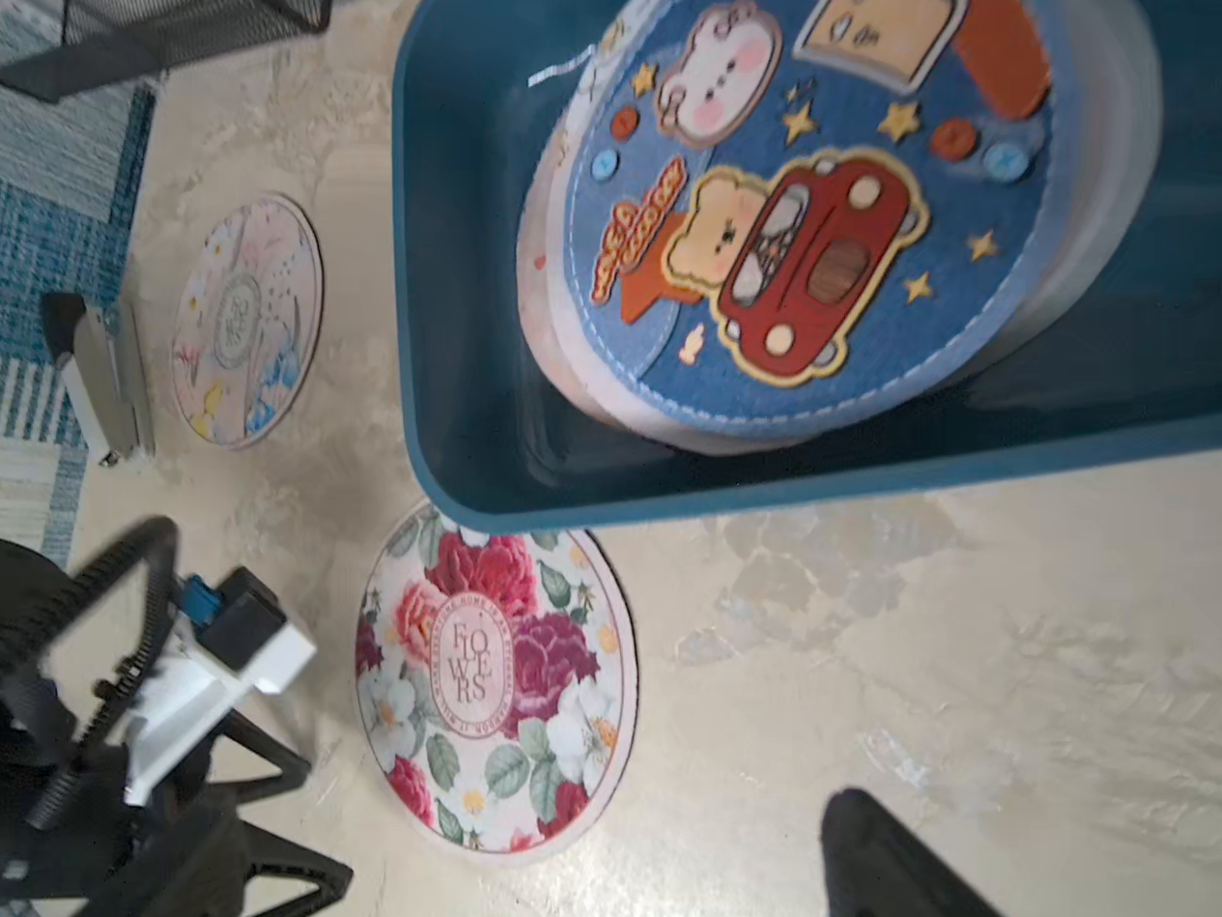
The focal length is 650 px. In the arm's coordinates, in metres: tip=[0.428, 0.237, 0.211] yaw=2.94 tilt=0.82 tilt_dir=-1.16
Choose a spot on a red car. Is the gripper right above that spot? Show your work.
Red car: pixel (844, 212)
Where the gripper would land: (797, 687)
Gap right in the image ≈ 0.035 m
Gap up in the image ≈ 0.157 m
Image right, in the arm's axes = (cos(yaw), sin(yaw)) = (cos(2.94), sin(2.94)) = (-0.980, 0.200)
Image up, in the arm's axes = (-sin(yaw), cos(yaw)) = (-0.200, -0.980)
Move = gap right × image right + gap up × image up = 0.035 × (-0.980, 0.200) + 0.157 × (-0.200, -0.980) = (-0.066, -0.147) m
New position = tip + move = (0.428, 0.237) + (-0.066, -0.147) = (0.362, 0.090) m
Distance to move = √((-0.066)² + (-0.147)²) = 0.161 m
Lined up (within 0.02 m)? 0.161 ≥ 0.02, so no
